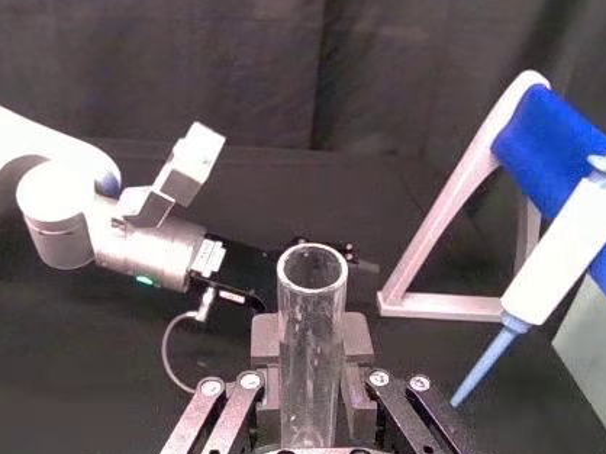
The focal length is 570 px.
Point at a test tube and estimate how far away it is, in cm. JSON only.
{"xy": [310, 270], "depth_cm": 16.4}
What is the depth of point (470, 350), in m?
0.574
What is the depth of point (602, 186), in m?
0.335
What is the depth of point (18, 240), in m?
0.644
